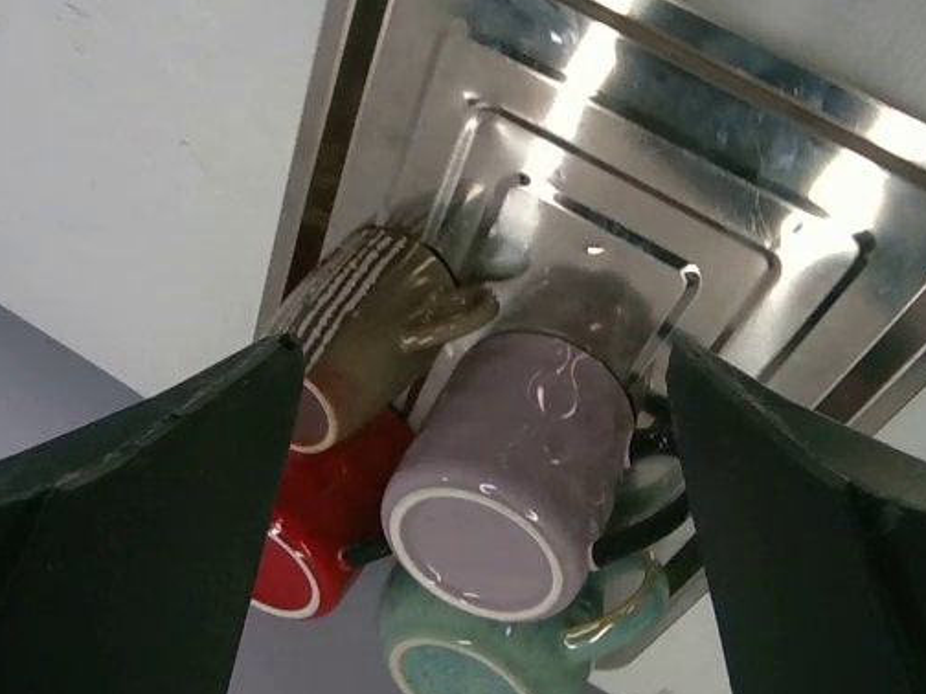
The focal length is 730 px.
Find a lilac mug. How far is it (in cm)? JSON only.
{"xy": [498, 498], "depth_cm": 25.1}
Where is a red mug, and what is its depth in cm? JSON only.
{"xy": [331, 489], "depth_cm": 33.0}
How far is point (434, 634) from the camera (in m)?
0.310
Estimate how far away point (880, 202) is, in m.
0.243
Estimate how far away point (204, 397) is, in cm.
10.8
